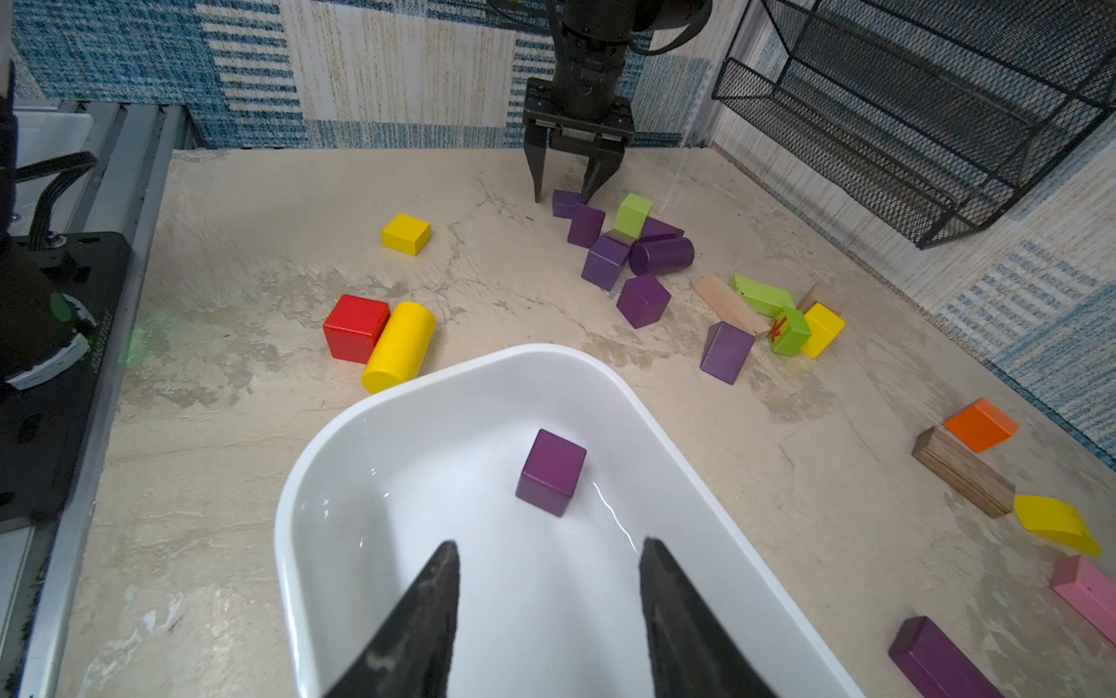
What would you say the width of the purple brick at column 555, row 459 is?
Approximately 29 mm.
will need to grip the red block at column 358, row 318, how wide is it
Approximately 34 mm.
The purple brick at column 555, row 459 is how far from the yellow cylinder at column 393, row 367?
Approximately 109 mm.
